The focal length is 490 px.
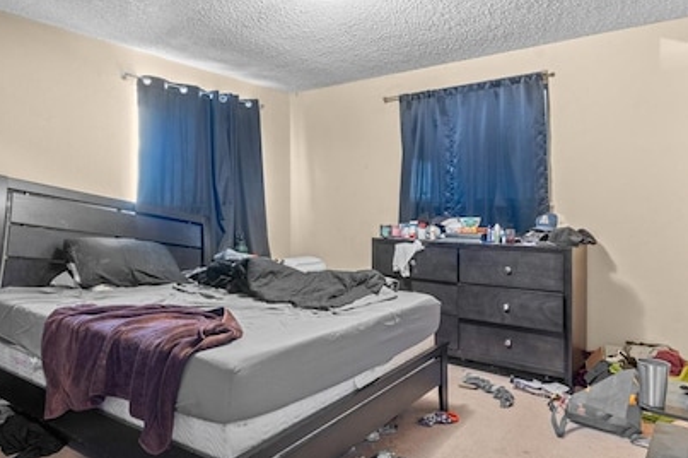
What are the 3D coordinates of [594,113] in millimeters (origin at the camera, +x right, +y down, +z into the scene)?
(1810, -842, 3547)

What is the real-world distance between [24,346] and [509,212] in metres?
3.32

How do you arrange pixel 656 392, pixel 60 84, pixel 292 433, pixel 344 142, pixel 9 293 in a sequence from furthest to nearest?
pixel 344 142 → pixel 60 84 → pixel 9 293 → pixel 292 433 → pixel 656 392

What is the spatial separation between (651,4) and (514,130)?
117cm

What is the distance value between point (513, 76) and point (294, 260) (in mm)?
2316

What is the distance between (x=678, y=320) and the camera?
3309mm

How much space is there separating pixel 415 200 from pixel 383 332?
219cm

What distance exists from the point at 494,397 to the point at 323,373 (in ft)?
5.37

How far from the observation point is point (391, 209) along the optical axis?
4.55 meters

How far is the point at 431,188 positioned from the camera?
424cm

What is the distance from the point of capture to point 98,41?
3.49 meters

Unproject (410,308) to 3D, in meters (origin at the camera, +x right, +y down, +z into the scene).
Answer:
(0.33, 0.39, 2.50)

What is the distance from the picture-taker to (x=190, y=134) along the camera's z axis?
4050mm

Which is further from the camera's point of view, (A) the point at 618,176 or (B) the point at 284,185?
(B) the point at 284,185

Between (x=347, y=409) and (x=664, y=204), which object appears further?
(x=664, y=204)

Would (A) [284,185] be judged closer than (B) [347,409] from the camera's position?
No

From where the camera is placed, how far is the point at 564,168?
145 inches

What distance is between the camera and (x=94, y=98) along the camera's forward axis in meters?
3.49

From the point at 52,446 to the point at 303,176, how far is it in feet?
10.8

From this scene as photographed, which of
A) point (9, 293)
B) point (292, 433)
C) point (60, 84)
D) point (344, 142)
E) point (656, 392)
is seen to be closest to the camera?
point (656, 392)

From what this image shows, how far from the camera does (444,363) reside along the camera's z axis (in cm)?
280

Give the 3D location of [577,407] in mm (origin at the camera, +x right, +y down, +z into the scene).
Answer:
(1203, 913, 2606)

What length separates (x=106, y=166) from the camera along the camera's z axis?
11.7ft
